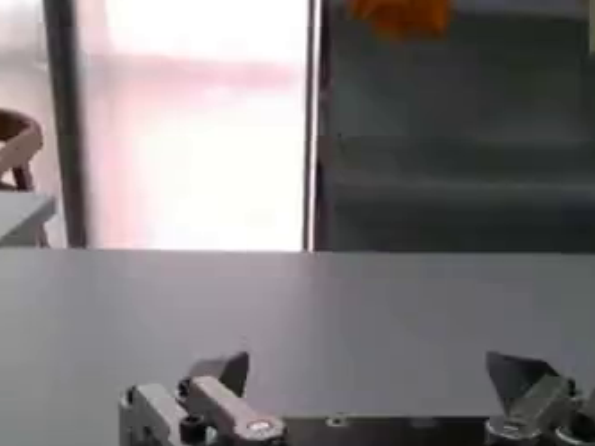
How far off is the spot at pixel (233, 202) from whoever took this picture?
About 179.7 centimetres
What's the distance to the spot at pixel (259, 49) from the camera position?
About 164.7 centimetres
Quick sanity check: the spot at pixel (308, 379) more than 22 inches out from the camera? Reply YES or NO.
NO
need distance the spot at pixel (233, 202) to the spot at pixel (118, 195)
About 34.5 centimetres
